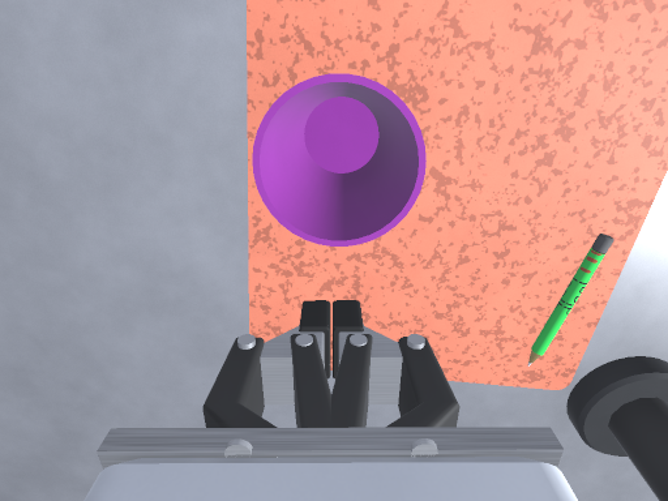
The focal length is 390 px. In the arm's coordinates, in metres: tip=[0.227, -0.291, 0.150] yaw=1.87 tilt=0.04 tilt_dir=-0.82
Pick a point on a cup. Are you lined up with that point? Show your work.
Cup: pixel (339, 159)
Spot straight below the gripper: (339, 193)
Offset right in the picture: about 0.000 m
Offset up in the picture: about 0.023 m
Picture right, in the arm's axes = (cos(yaw), sin(yaw)) = (cos(1.87), sin(1.87)) = (-0.295, 0.956)
Picture up, in the arm's axes = (-sin(yaw), cos(yaw)) = (-0.956, -0.295)
Move = offset right * picture right + offset up * picture up = 0.000 * (-0.295, 0.956) + 0.023 * (-0.956, -0.295) = (-0.022, -0.007) m
New position = tip + move = (0.227, -0.291) + (-0.022, -0.007) = (0.205, -0.298) m
Distance to move = sqrt((-0.022)^2 + (-0.007)^2) = 0.023 m
Lined up (within 0.02 m)? 0.023 >= 0.02, so no
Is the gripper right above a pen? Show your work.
Pen: pixel (570, 295)
Spot straight below the gripper: (339, 193)
Offset right in the picture: about 0.161 m
Offset up in the picture: about -0.068 m
Picture right, in the arm's axes = (cos(yaw), sin(yaw)) = (cos(1.87), sin(1.87)) = (-0.295, 0.956)
Picture up, in the arm's axes = (-sin(yaw), cos(yaw)) = (-0.956, -0.295)
Move = offset right * picture right + offset up * picture up = 0.161 * (-0.295, 0.956) + (-0.068) * (-0.956, -0.295) = (0.018, 0.174) m
New position = tip + move = (0.227, -0.291) + (0.018, 0.174) = (0.245, -0.117) m
Distance to move = sqrt(0.018^2 + 0.174^2) = 0.175 m
Lined up (within 0.02 m)? 0.175 >= 0.02, so no
